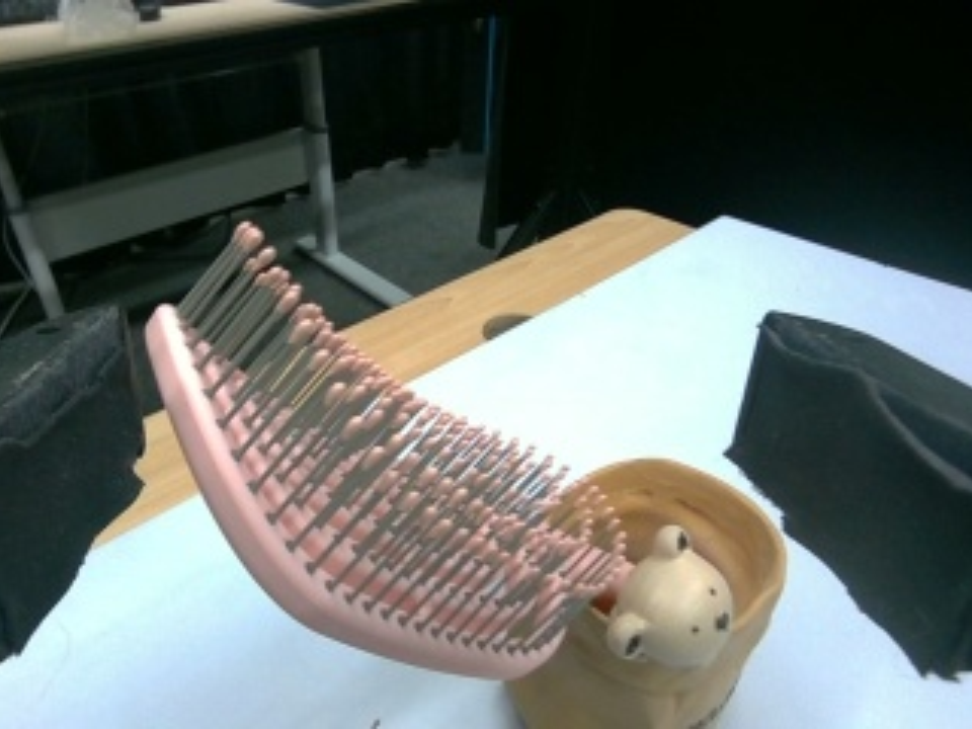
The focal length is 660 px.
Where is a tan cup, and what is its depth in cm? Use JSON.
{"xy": [593, 691], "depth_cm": 19.1}
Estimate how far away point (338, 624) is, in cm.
10.0
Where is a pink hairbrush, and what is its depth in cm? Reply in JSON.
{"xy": [314, 457], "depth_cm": 10.4}
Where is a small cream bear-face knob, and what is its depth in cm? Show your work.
Location: (672, 615)
Opposite edges: (643, 658), (708, 562)
Apparent size = sqrt((708 - 643)^2 + (658 - 562)^2) = 116 px
True size: about 2.8 cm
Distance from the camera = focal length * true size / apparent size = 660 * 2.8 / 116 = 15.9 cm
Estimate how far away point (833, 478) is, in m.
0.08
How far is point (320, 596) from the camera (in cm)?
9.7
